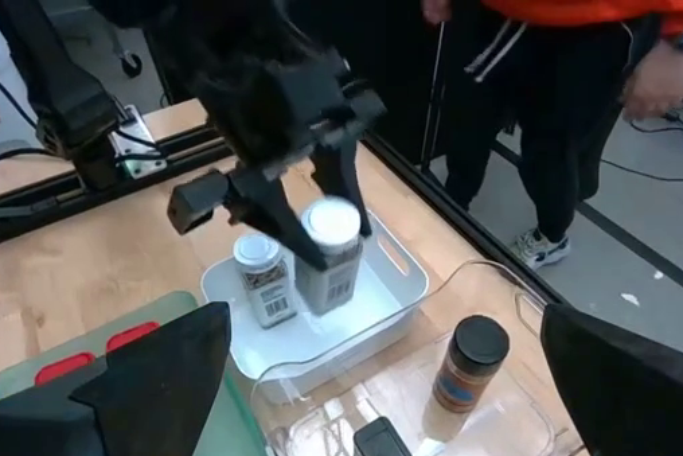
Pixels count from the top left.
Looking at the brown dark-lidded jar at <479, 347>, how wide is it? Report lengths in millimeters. 40 mm
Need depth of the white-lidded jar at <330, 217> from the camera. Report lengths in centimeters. 32.5 cm
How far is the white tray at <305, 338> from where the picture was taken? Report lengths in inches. 18.5 in
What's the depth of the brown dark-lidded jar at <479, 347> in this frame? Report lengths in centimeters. 34.7 cm
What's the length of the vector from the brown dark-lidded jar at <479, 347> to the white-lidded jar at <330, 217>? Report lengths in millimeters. 158 mm
